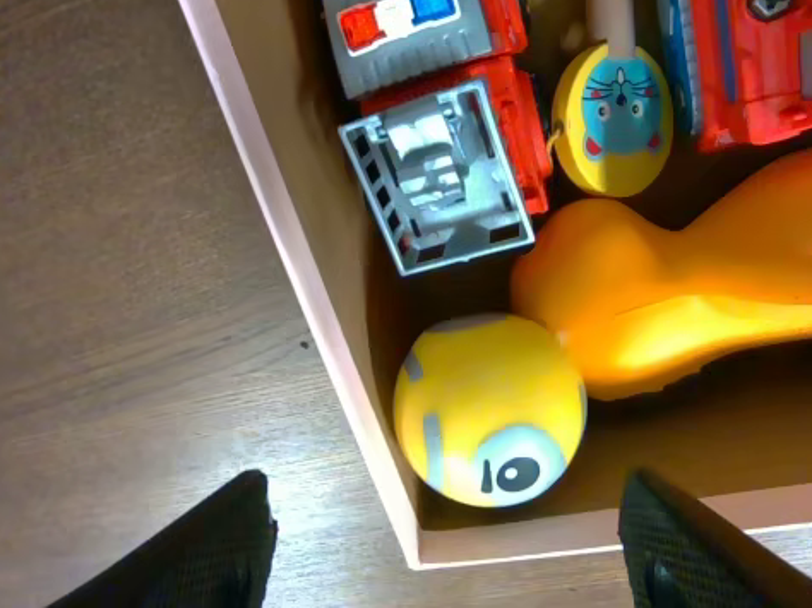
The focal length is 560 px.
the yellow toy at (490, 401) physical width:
0.058m
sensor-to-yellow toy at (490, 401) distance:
0.161m
